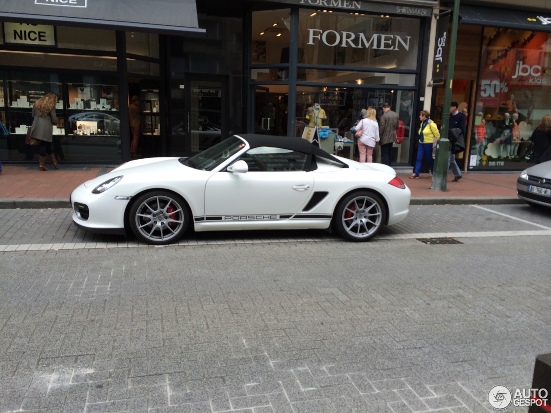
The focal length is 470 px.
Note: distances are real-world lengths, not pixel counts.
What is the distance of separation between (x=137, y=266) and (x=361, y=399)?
10.3 feet

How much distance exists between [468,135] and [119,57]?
10.3 metres

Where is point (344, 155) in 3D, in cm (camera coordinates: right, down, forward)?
(198, -145, 1341)

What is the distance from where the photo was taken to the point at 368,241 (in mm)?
6645

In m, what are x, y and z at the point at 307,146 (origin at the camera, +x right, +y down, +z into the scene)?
(0.45, -0.84, 6.57)

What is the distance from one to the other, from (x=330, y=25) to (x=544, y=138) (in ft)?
20.4

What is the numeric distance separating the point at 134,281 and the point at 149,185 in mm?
1499

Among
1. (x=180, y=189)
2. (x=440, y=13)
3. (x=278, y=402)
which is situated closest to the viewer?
(x=278, y=402)

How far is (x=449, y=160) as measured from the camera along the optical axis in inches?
450

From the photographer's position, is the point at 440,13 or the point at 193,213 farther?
the point at 440,13

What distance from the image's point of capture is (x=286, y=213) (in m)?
6.31

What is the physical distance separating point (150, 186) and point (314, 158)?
2278 millimetres

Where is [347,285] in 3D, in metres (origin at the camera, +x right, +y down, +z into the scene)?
(0.73, 0.81, 4.77)

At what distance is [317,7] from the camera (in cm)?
1204

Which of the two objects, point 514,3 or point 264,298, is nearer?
point 264,298

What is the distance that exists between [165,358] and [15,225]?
4.68 meters

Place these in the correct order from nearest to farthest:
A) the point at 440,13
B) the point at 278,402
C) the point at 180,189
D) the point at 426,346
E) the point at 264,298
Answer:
the point at 278,402, the point at 426,346, the point at 264,298, the point at 180,189, the point at 440,13

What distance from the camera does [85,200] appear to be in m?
5.80

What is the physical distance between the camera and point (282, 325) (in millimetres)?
3801

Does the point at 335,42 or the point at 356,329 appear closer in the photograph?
the point at 356,329

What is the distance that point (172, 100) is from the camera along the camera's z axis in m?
13.2

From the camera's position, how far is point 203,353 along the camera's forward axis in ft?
10.9

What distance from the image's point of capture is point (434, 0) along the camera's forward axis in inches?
490
